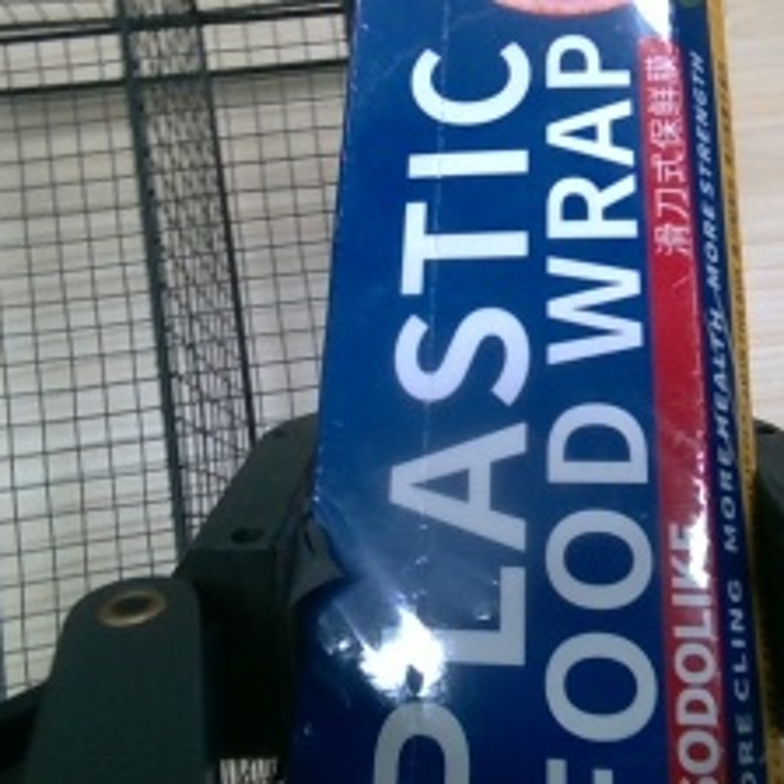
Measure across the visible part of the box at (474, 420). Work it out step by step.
Physical span ≈ 4.6 cm
Opposite edges: (323, 420), (747, 420)
Apparent span = 747 - 323 = 424 px
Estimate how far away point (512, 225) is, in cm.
9.0
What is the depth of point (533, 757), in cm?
7.3
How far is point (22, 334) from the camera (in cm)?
35.3
